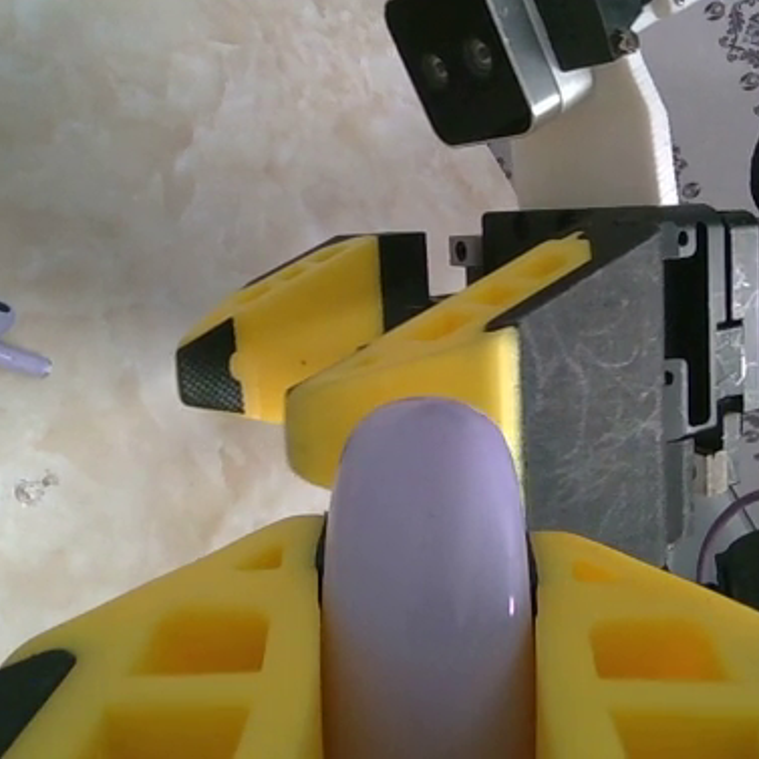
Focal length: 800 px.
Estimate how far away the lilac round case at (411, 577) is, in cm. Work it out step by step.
Real size ~ 1.9 cm
Edge pixels: (323, 577), (530, 577)
Size in the image = 530 - 323 = 207 px
Depth = focal length * real size / size in the image = 800 * 1.9 / 207 = 7.3 cm
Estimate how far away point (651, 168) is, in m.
0.185
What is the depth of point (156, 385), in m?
0.279
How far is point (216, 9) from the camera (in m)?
0.392
